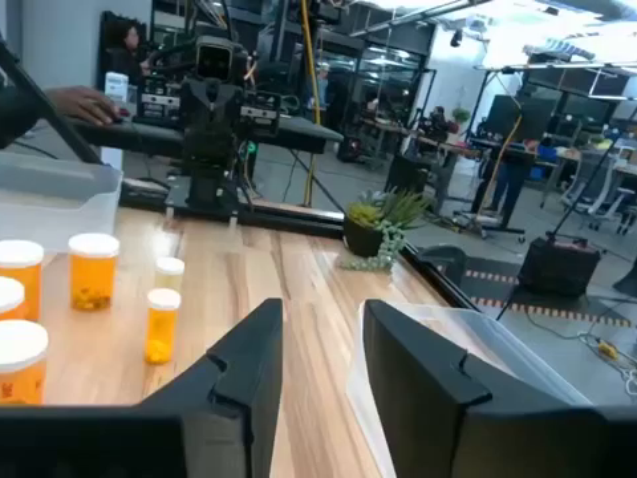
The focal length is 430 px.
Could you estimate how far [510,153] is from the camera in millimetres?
4124

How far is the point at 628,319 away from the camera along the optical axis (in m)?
3.168

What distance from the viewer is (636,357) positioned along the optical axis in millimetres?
2617

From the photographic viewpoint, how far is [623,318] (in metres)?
3.174

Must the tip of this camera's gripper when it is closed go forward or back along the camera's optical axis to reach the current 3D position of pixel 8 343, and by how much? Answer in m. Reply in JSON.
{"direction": "forward", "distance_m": 0.136}

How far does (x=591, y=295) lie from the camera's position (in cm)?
348.0

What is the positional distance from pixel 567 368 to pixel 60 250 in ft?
8.270

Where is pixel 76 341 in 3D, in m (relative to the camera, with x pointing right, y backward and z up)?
(-0.212, -0.361, -0.090)

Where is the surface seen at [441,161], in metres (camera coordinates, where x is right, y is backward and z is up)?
(1.369, -4.967, 0.874)

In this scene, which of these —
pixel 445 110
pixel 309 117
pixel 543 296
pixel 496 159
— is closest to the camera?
pixel 309 117

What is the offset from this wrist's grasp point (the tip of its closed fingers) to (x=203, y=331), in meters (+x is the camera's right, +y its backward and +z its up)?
(-0.118, -0.313, -0.072)

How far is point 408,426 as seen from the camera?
0.079 meters

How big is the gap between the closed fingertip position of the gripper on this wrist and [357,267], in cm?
56.6

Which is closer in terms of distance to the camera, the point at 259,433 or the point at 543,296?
the point at 259,433

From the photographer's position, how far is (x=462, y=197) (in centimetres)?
487.1

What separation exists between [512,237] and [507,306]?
1931 millimetres

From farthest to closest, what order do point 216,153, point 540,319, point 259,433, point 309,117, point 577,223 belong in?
point 577,223 > point 540,319 > point 309,117 > point 216,153 > point 259,433

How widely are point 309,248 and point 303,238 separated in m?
0.046

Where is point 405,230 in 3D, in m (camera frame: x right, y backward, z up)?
(0.141, -0.722, 0.014)

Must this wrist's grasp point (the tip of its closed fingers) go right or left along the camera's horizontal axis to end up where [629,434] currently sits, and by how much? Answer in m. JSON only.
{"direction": "right", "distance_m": 0.023}

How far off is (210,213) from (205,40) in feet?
0.896

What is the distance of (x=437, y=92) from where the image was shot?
5125 mm

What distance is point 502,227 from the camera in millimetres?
4443

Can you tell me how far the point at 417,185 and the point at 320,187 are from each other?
3.758ft

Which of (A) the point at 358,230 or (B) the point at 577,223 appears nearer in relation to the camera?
(A) the point at 358,230

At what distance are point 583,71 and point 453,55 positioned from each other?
4.462 ft

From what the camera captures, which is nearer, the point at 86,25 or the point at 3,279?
the point at 3,279
